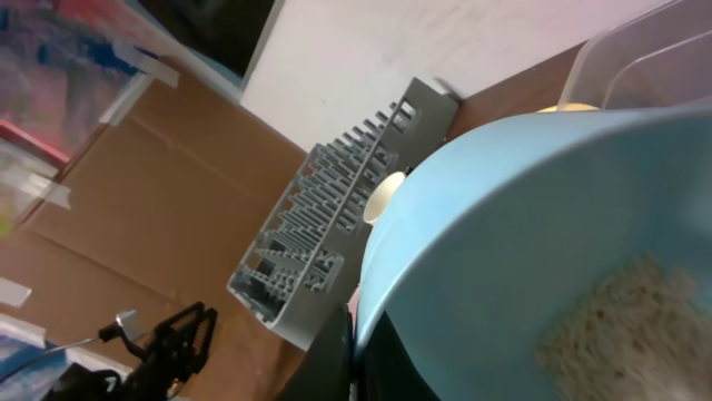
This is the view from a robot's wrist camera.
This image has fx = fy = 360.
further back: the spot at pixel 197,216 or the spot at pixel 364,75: The spot at pixel 197,216.
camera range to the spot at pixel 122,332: 0.499 meters.
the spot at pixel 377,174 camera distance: 0.567 meters.
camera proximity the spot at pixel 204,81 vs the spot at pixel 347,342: The spot at pixel 347,342.
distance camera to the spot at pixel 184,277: 1.041 meters.
